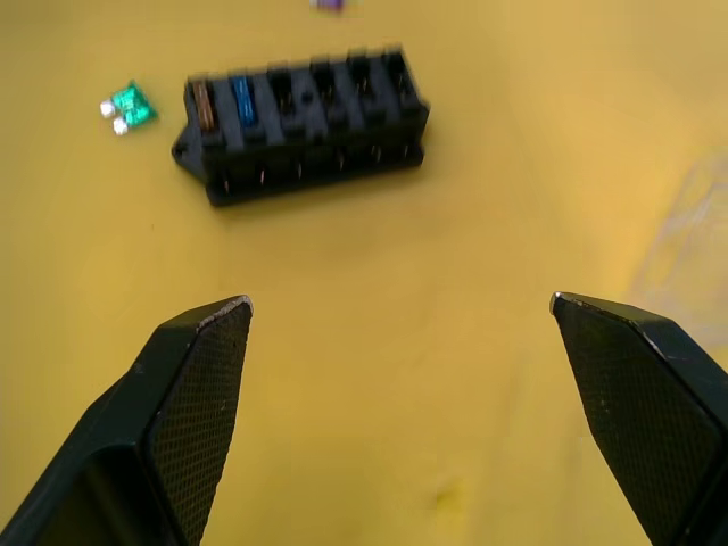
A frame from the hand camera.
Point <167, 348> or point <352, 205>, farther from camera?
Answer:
point <352, 205>
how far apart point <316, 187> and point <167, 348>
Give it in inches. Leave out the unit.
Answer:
5.0
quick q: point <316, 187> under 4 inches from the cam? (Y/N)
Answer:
N
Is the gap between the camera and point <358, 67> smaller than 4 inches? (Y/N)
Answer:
N
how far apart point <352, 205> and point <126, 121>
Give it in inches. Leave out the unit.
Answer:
4.0
